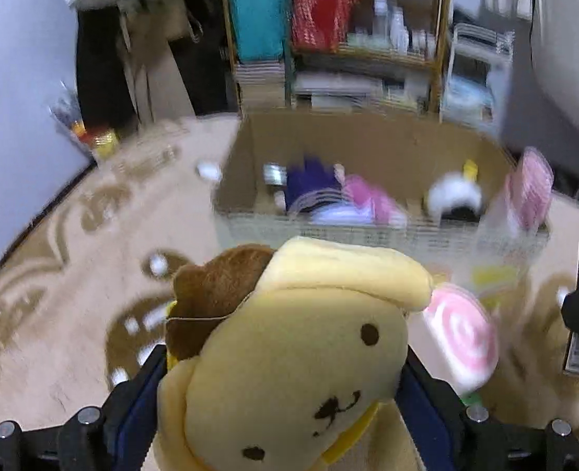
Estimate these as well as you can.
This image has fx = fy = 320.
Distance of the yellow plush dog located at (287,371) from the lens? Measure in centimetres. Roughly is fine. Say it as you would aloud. eight centimetres
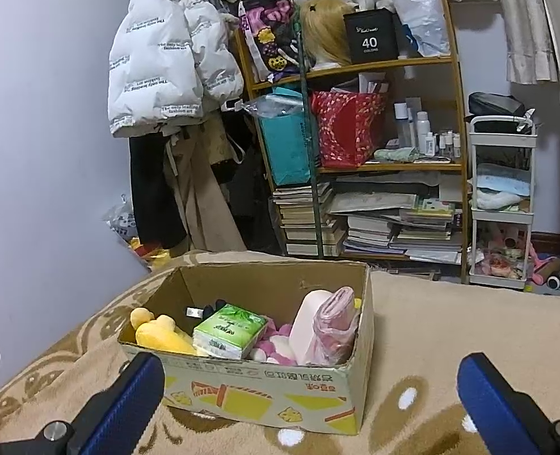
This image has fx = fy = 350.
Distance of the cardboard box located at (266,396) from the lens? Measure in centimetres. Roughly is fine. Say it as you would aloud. twenty-nine centimetres
